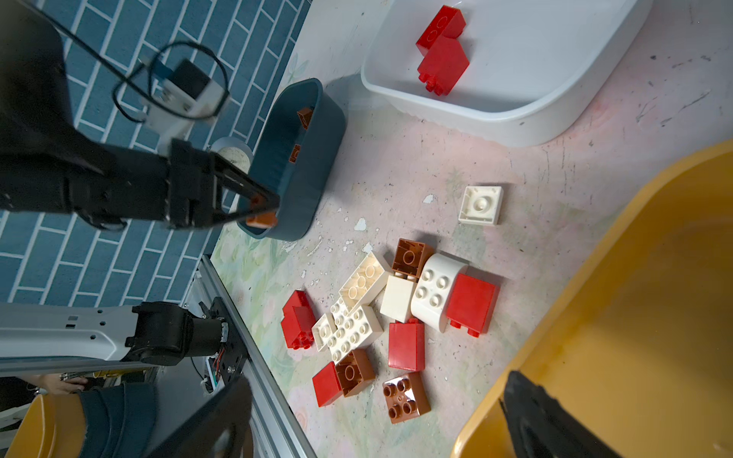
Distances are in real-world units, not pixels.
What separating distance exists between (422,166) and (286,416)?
34.8 cm

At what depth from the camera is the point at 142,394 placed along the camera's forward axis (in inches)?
25.62

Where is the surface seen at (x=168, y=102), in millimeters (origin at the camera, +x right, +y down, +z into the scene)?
(-185, -116, 233)

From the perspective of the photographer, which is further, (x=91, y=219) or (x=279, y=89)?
(x=279, y=89)

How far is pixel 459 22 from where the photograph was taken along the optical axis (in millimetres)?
294

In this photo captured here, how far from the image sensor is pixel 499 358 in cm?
20.5

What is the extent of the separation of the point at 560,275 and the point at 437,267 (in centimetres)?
9.2

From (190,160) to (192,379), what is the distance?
55.1 cm

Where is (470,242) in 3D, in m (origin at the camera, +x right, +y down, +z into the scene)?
(0.092, 0.004, 0.242)

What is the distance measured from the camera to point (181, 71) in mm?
223

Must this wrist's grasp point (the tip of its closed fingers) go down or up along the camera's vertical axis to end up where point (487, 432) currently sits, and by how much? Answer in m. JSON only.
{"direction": "down", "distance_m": 0.059}

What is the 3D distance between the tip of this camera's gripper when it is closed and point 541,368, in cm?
13.9

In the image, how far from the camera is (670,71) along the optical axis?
0.180m

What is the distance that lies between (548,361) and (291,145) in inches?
18.90

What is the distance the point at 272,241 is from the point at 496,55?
16.84 inches

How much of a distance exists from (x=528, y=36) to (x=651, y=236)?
21.1 cm

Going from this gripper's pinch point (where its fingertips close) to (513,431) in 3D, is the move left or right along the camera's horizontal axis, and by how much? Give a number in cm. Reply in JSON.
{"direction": "right", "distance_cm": 4.8}

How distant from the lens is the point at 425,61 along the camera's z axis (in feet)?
0.945

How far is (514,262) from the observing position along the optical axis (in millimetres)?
215

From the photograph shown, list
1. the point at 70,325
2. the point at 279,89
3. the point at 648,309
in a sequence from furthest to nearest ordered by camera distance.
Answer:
1. the point at 279,89
2. the point at 70,325
3. the point at 648,309

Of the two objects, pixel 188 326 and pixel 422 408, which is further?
pixel 188 326

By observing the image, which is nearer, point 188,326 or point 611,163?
point 611,163

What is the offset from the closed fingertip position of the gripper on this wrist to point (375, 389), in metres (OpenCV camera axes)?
(0.004, 0.096, 0.175)

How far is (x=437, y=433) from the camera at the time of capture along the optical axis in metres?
0.221

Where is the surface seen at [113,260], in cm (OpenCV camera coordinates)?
(-60.6, 4.6, 60.1)

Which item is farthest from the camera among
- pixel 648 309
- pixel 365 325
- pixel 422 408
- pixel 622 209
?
pixel 365 325

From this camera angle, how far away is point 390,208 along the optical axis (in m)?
0.316
